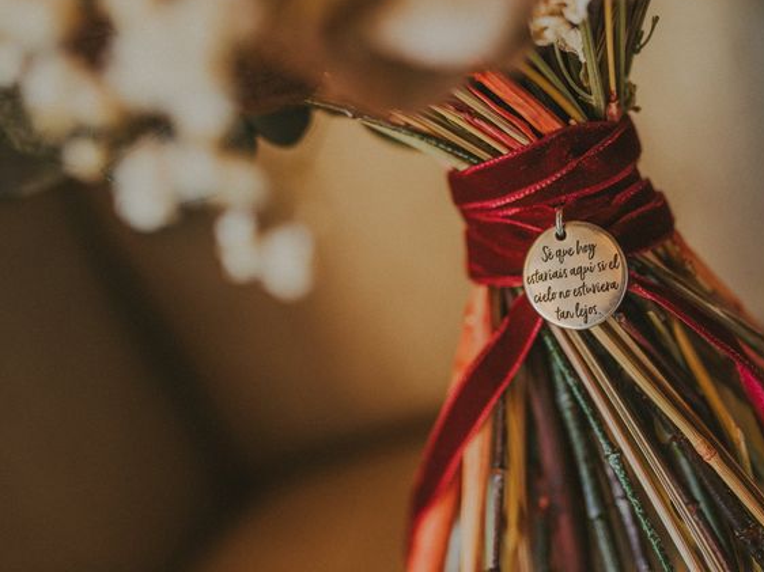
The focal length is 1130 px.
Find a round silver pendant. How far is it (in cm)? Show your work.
Pixel: (575, 275)
Edge pixels: (562, 326), (590, 223)
Apparent size = sqrt((590 - 562)^2 + (326 - 223)^2) = 107 px
Actual size ≈ 2.4 cm
Distance = focal length * actual size / apparent size = 1130 * 2.4 / 107 = 25.3 cm
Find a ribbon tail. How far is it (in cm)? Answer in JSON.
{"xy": [761, 409], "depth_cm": 26.9}
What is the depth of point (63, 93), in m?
0.330
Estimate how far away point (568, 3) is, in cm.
22.9
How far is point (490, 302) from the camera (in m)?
0.287
